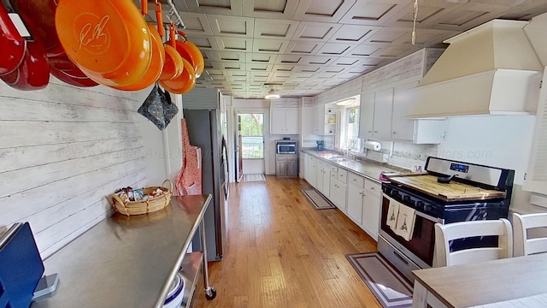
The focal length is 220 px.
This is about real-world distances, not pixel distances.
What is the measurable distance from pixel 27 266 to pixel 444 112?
2768mm

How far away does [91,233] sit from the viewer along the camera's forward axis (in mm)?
1194

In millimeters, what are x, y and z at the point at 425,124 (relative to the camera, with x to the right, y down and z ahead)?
(1705, -331, 2516)

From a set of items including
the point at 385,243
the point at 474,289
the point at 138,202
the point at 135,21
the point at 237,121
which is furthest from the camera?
the point at 237,121

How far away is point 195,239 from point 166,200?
1.07 m

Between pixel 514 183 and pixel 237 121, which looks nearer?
pixel 514 183

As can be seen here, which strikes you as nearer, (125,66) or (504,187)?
(125,66)

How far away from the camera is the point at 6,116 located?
830 millimetres

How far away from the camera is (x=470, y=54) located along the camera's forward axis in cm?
188

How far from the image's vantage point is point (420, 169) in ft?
9.12

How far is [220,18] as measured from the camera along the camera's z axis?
69.7 inches

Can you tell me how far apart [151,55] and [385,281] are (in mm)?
2621

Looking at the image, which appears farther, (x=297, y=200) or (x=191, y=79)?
(x=297, y=200)

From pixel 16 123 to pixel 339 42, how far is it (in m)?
2.37

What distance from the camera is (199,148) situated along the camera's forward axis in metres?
2.28

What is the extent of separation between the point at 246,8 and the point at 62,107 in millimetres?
1284

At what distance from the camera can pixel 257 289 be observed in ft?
6.88

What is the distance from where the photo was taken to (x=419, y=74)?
2467mm

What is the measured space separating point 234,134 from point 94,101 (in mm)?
4677

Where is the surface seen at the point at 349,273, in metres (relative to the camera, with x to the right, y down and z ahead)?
(0.79, 1.23, 2.32)

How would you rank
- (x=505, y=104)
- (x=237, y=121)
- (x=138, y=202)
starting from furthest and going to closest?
(x=237, y=121), (x=505, y=104), (x=138, y=202)

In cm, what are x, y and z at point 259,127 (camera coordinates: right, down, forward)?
(-43, -81, 676)

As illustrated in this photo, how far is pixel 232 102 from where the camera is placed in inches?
245
